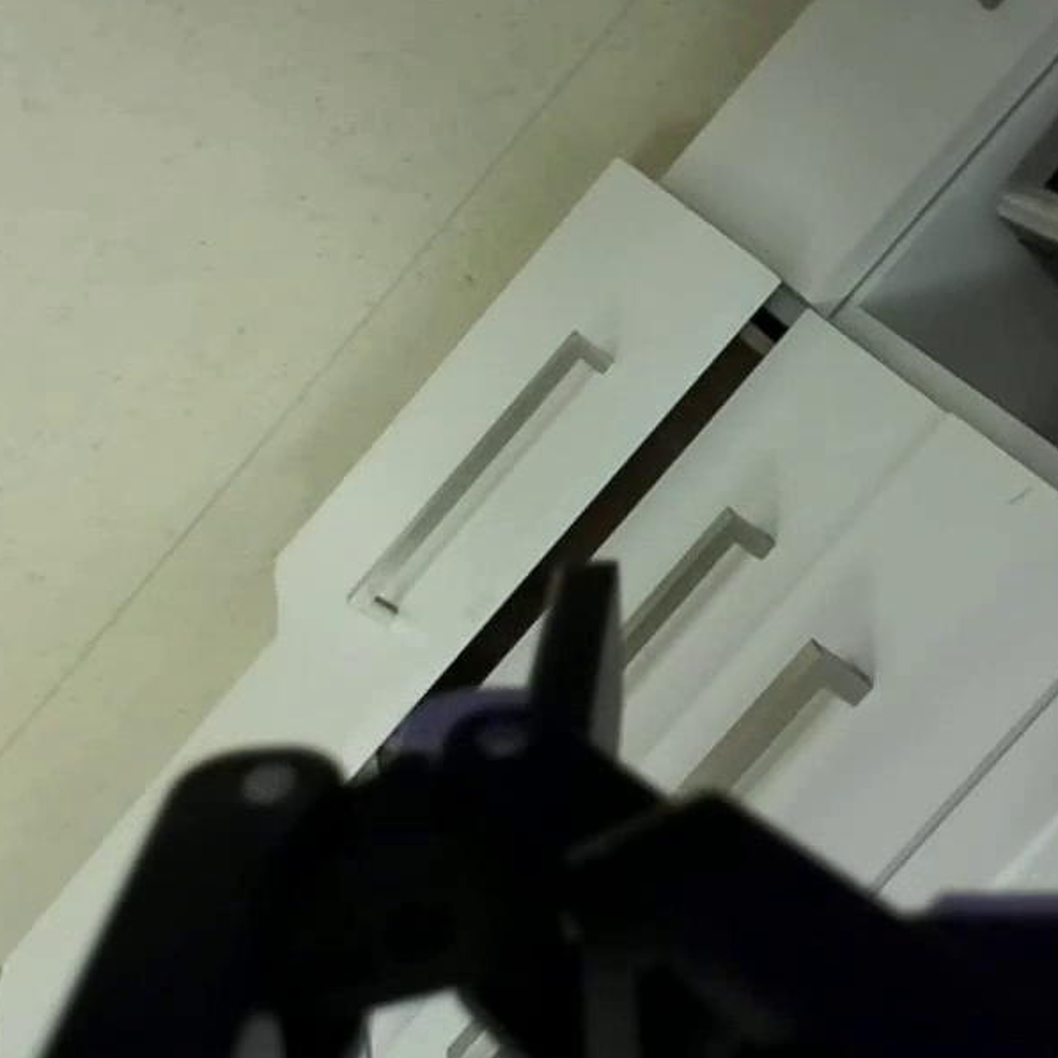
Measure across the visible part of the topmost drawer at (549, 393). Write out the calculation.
Physical size ~ 43.1 cm
Endpoints: (326, 654), (699, 219)
Size in the image = sqrt((699 - 326)**2 + (654 - 219)**2) = 573 px
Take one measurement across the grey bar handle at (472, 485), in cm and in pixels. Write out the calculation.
Physical size ~ 25.4 cm
Endpoints: (367, 610), (593, 344)
Size in the image = sqrt((593 - 367)**2 + (610 - 344)**2) = 349 px
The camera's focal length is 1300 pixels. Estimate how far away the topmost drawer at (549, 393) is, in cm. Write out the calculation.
Distance from the camera = focal length * physical size / size in the image = 1300 * 43.1 / 573 = 97.8 cm
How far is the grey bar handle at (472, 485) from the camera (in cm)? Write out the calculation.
Distance from the camera = focal length * physical size / size in the image = 1300 * 25.4 / 349 = 94.6 cm
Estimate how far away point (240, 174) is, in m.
1.209
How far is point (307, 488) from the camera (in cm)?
133.9
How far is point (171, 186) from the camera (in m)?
1.196
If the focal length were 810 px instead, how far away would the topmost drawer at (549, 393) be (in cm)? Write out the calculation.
Distance from the camera = focal length * physical size / size in the image = 810 * 43.1 / 573 = 60.9 cm
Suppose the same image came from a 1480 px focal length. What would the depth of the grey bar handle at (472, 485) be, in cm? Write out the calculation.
Distance from the camera = focal length * physical size / size in the image = 1480 * 25.4 / 349 = 107.7 cm
